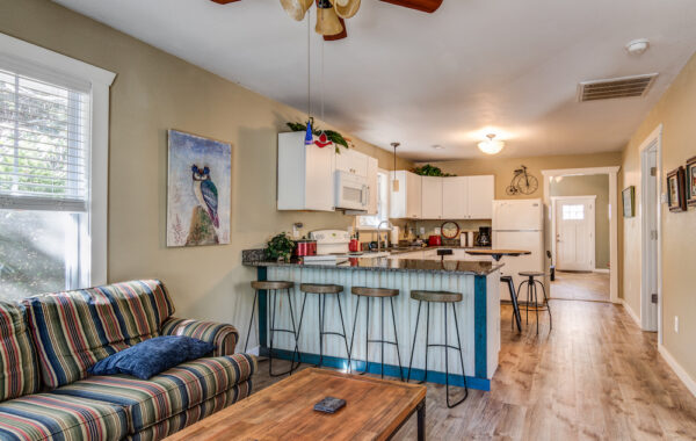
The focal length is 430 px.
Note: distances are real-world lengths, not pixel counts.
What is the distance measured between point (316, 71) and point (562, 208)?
407 inches

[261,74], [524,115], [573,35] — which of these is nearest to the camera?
[573,35]

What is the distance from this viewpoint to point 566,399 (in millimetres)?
3062

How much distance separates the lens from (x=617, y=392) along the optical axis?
3.18m

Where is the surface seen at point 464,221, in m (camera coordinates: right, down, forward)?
(2.14, 0.01, 7.92)

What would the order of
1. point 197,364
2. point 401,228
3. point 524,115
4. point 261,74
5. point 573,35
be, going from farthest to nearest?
point 401,228
point 524,115
point 261,74
point 573,35
point 197,364

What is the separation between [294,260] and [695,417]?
10.5 ft

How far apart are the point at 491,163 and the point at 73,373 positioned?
7.03 meters

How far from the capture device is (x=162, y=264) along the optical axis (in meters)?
3.12

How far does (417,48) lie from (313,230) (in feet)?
8.26

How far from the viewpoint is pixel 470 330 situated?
3.31 meters

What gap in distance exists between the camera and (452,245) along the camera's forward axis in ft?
25.6

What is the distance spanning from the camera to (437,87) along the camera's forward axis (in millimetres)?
3838

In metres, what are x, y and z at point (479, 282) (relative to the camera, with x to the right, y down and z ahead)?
(1.00, 0.47, 3.26)

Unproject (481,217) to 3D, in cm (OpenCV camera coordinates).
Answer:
(233, -5, 748)

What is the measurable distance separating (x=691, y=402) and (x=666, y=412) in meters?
0.34

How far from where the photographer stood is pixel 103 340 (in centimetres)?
237

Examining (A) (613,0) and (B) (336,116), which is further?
(B) (336,116)

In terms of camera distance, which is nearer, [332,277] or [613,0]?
[613,0]

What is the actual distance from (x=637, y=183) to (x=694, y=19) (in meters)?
3.26

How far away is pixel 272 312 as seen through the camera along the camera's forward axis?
404cm

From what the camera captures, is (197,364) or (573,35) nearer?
(197,364)

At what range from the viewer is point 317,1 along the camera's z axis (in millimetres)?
2213
